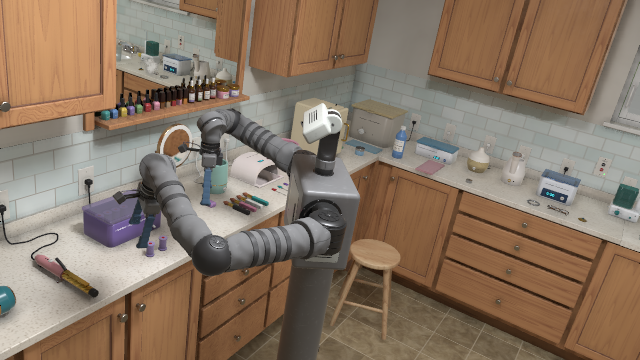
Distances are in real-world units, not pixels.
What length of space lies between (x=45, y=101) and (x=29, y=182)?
463 millimetres

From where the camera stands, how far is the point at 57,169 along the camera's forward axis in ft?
6.467

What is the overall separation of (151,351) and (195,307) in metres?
0.233

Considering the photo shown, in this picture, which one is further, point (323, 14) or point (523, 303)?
point (523, 303)

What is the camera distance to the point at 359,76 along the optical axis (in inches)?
149.53

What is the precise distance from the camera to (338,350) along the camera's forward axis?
2.901 m

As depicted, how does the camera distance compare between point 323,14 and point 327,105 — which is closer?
point 323,14

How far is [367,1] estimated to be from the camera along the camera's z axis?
10.082 feet

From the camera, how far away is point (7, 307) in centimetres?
151.4

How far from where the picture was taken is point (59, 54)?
5.104 ft

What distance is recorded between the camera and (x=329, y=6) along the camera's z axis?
273.8 cm

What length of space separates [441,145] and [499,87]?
0.510m

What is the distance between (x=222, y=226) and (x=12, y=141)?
32.11 inches

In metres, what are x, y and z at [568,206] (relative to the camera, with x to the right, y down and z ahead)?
(1.403, 0.150, 3.021)

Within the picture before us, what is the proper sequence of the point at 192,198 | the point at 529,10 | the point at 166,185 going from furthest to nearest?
the point at 529,10, the point at 192,198, the point at 166,185

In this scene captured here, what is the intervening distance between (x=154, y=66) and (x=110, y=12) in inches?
21.87

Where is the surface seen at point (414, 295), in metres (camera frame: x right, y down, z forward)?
(0.619, 0.756, 3.503)

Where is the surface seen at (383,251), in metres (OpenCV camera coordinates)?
(0.364, 0.409, 3.062)

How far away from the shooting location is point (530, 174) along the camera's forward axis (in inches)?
131.96

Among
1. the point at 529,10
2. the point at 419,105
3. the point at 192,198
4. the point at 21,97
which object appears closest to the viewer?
the point at 21,97

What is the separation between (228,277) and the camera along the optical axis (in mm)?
2289

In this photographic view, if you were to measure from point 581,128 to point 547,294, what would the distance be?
990 millimetres

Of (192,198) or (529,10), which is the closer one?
(192,198)
